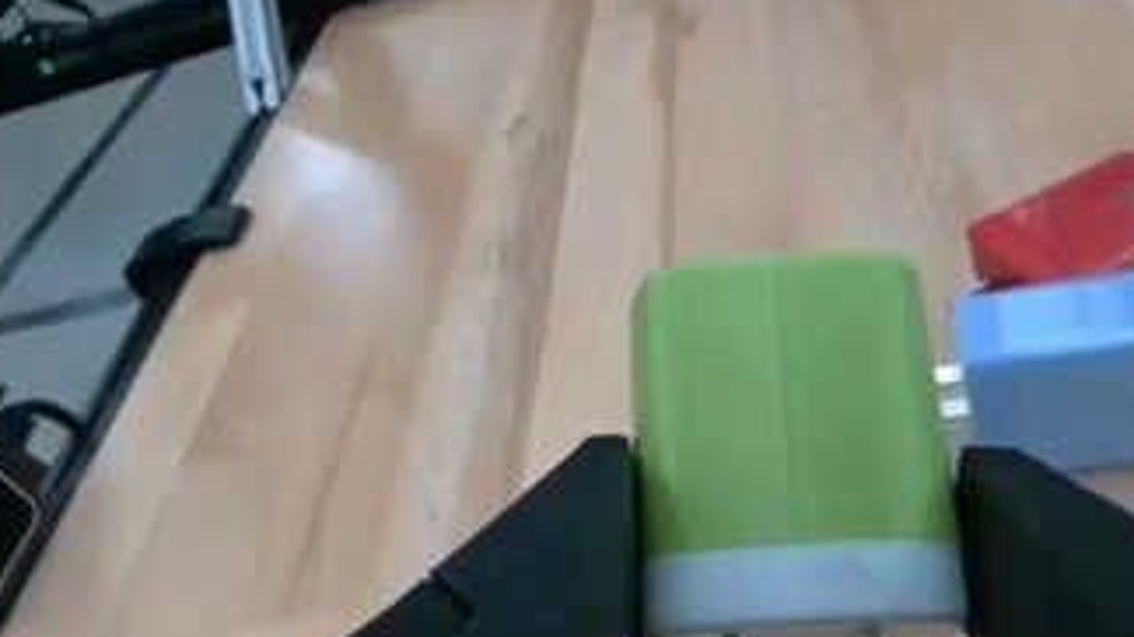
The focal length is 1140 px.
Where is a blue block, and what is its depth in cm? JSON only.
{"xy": [1083, 348], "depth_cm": 26.1}
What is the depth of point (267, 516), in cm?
37.0
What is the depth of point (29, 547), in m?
0.385
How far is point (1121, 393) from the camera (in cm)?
26.7
